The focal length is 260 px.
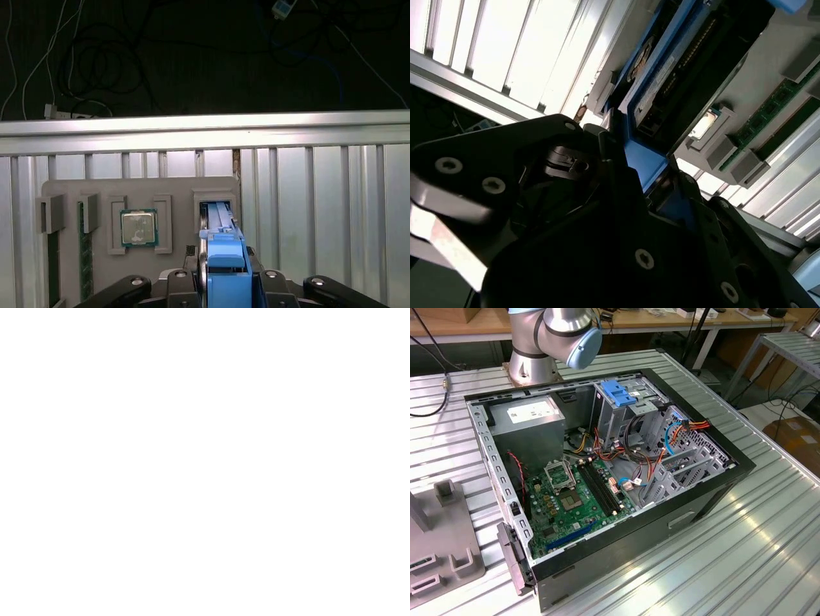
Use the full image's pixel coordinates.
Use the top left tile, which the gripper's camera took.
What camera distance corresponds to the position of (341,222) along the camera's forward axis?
0.280 m

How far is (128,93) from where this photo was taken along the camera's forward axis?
1.107m

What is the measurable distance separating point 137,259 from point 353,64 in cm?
124.8

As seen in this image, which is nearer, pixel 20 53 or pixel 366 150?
pixel 366 150

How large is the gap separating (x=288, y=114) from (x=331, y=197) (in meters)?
0.103

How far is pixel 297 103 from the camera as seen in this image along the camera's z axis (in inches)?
44.41

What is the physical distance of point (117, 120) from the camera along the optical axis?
274 mm

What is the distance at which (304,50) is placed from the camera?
44.41 inches

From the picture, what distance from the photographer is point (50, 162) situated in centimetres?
27.4

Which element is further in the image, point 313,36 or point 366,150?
point 313,36

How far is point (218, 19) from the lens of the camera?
1.114 meters

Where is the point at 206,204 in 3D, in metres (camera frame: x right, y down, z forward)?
(0.001, 0.046, 0.232)

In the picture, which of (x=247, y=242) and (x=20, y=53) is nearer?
(x=247, y=242)

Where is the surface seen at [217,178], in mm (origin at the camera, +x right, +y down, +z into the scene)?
(14, 26, 270)

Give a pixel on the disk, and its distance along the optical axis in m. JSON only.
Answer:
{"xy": [225, 247], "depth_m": 0.132}

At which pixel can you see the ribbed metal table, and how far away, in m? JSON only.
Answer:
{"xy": [321, 193], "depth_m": 0.279}

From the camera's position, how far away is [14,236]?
0.272 meters

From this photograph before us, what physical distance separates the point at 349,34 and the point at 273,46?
0.347m

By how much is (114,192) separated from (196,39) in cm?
100.6
